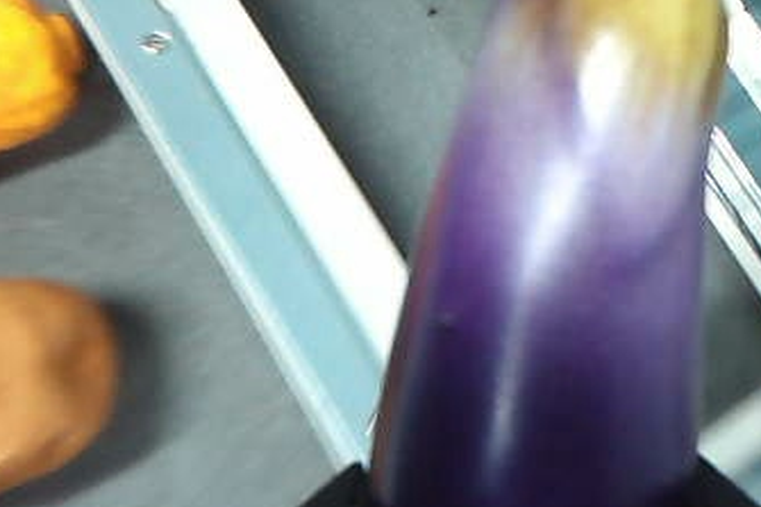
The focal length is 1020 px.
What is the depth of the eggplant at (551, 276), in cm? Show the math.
True span: about 2.8 cm
Opposite edges: (413, 269), (699, 284)
Apparent span = sqrt((699 - 413)^2 + (284 - 269)^2) = 286 px
Depth = focal length * true span / apparent span = 1020 * 2.8 / 286 = 10.0 cm
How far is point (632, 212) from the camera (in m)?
0.093
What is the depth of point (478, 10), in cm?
35.5
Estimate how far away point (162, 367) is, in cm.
29.9
